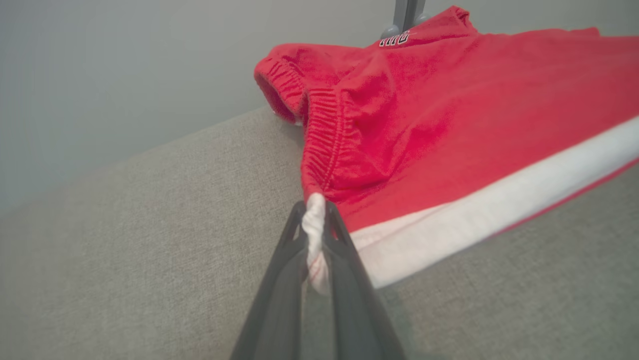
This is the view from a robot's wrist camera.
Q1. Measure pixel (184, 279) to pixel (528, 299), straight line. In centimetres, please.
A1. The real-world distance between pixel (184, 279) and pixel (528, 299) is approximately 18.6 cm.

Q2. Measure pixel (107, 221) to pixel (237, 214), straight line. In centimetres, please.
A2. The real-world distance between pixel (107, 221) and pixel (237, 214) is approximately 10.1 cm.

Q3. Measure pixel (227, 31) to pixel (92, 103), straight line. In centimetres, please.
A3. The real-world distance between pixel (227, 31) and pixel (92, 103) is approximately 23.5 cm.

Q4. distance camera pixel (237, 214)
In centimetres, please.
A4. The range from the camera to pixel (237, 214) is 16.3 cm.

